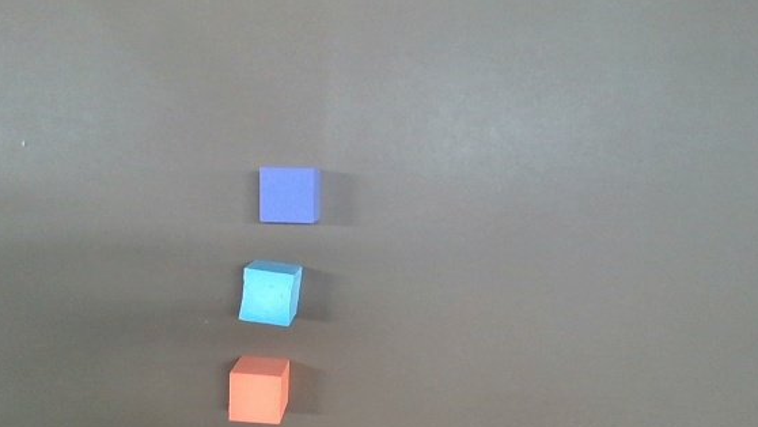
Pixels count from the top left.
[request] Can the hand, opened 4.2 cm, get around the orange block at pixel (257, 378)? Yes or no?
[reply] No.
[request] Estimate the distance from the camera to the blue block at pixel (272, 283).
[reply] 59.7 cm.
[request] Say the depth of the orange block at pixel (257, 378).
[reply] 61.7 cm.
